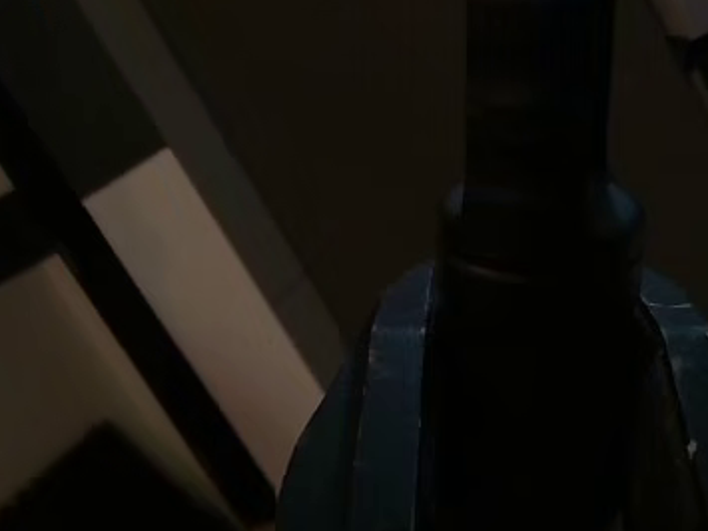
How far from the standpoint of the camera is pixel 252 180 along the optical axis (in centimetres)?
88.2

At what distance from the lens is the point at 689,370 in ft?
0.237

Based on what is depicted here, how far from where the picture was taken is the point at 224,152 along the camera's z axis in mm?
889

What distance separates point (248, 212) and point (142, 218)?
0.133 m

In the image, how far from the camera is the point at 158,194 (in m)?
0.924

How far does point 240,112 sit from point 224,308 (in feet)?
0.718

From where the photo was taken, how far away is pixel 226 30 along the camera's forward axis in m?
0.854

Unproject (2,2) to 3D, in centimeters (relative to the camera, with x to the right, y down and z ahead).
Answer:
(-39.3, -29.7, 92.9)

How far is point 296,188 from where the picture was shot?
33.75 inches

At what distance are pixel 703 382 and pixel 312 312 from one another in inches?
31.54

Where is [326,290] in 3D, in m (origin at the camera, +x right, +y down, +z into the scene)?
(-0.026, 0.026, 0.857)

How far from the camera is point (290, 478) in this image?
0.241 feet

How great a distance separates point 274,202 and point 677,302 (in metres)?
0.804

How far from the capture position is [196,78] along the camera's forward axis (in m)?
0.877

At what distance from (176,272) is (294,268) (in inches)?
5.70

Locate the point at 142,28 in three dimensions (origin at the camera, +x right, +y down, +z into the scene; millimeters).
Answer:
(-230, -261, 892)

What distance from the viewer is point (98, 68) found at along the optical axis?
0.916 meters

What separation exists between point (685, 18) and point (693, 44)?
0.067 feet
